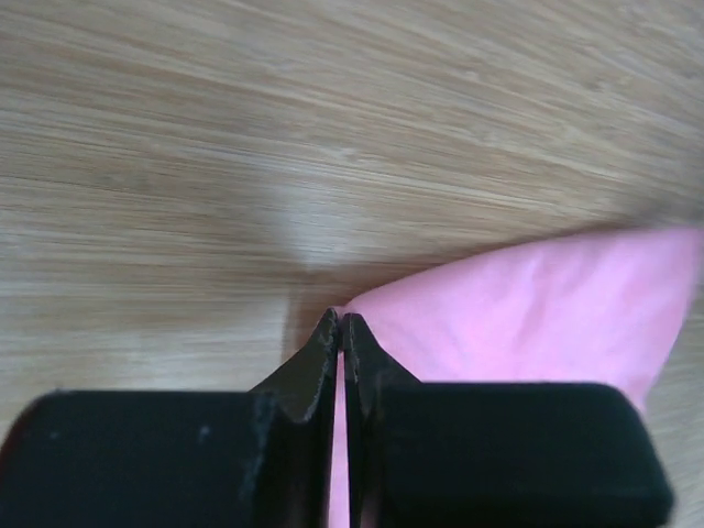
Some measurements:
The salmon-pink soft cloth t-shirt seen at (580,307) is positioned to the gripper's right.
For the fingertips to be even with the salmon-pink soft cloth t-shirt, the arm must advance 47 mm.
